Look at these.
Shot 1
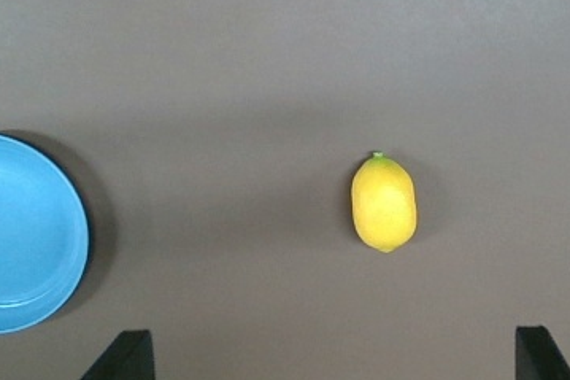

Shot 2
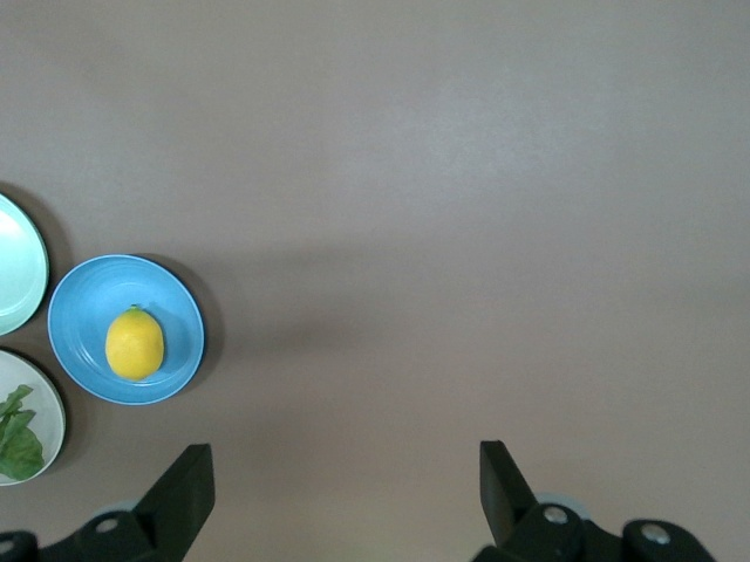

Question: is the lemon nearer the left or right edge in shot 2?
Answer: left

